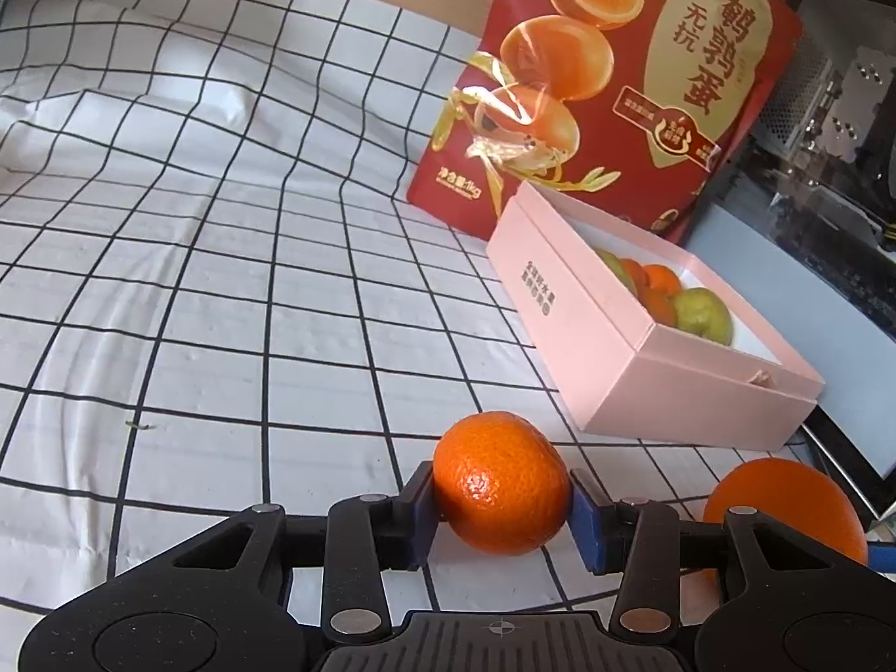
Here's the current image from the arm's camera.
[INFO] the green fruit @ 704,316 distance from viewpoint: 36.1 centimeters
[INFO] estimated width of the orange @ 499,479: 3.6 centimeters
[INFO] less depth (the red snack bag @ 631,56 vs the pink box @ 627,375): the pink box
